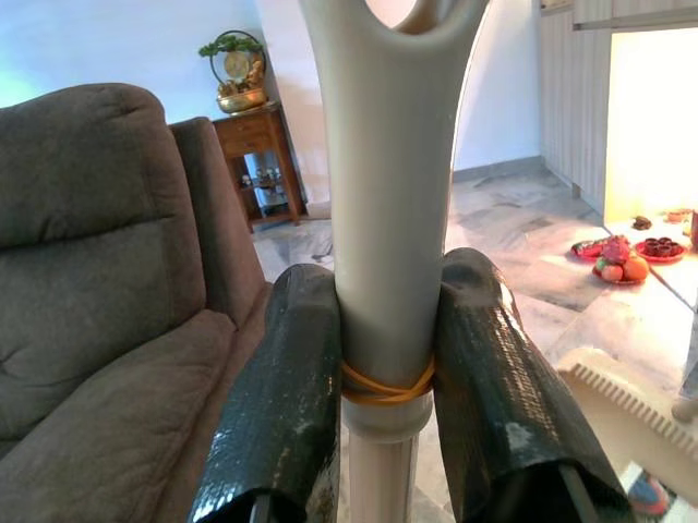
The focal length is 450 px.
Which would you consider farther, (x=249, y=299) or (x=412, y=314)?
(x=249, y=299)

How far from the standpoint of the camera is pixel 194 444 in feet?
1.923

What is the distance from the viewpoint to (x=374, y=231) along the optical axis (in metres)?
0.074

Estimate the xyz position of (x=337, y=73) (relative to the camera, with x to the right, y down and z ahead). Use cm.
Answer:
(-0.3, -2.7, 6.5)

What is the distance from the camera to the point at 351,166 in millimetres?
71

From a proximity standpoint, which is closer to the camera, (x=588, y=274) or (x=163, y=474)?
(x=163, y=474)

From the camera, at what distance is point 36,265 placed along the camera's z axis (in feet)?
2.583

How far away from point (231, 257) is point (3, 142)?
418mm

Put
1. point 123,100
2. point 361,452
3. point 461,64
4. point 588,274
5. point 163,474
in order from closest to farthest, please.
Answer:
point 461,64 < point 361,452 < point 163,474 < point 123,100 < point 588,274

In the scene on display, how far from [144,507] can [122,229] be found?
1.537 feet

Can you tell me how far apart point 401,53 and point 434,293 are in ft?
0.133

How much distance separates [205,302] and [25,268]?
32.0 cm

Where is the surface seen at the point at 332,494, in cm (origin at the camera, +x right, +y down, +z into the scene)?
(-0.4, 3.5, 6.6)

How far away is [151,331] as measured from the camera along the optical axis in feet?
2.522

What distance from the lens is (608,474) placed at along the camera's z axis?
0.062m

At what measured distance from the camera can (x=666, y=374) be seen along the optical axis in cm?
112.4

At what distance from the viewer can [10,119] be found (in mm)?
746

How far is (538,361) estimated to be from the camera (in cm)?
6.8

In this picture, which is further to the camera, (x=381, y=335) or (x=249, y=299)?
(x=249, y=299)

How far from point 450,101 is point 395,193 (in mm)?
16

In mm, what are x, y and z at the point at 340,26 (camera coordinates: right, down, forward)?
(-2, -32, 60)

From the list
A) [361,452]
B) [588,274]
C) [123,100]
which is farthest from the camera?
[588,274]

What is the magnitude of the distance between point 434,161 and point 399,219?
1.1cm
